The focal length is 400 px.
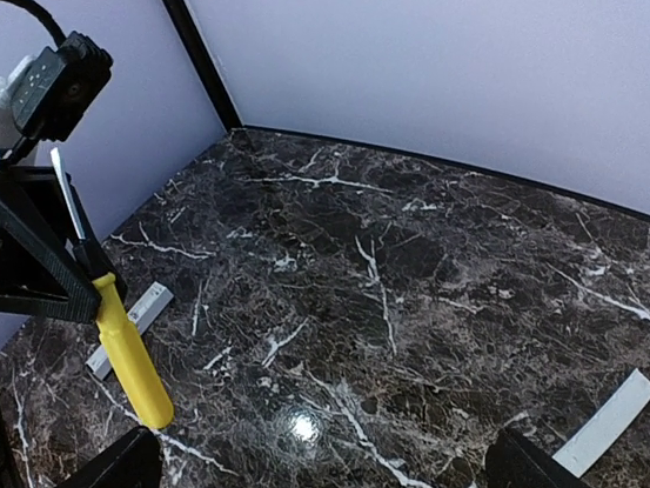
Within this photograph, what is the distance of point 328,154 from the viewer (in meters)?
0.644

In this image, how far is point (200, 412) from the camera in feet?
1.245

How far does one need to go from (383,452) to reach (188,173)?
0.631m

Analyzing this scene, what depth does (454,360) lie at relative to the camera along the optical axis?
34.4 cm

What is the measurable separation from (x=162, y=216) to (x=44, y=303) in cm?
54.1

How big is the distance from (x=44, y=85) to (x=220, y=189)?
20.74 inches

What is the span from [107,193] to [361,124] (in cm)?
50.2

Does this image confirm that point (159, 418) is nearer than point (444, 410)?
Yes

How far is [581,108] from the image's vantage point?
37.8cm

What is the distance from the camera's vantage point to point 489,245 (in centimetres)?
42.1

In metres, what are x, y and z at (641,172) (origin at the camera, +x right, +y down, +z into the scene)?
(0.371, -0.086, 0.368)

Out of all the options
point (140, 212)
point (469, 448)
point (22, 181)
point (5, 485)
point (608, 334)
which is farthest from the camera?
point (140, 212)

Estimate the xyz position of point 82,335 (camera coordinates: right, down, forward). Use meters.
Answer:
(-0.362, 0.136, 0.518)

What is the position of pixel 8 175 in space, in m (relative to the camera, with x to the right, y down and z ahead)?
(-0.159, -0.035, 0.158)

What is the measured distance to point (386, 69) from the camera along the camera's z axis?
531 mm

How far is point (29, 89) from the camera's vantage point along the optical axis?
0.145 m

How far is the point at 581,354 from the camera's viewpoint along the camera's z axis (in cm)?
30.4

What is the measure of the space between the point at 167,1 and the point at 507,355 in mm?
828

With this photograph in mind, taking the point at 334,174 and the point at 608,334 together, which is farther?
the point at 334,174

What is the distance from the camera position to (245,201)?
0.620 m

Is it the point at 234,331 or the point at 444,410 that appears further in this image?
the point at 234,331

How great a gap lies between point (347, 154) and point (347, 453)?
449 millimetres

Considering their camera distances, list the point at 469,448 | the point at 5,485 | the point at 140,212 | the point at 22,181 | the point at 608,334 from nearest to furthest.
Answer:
1. the point at 22,181
2. the point at 469,448
3. the point at 608,334
4. the point at 5,485
5. the point at 140,212
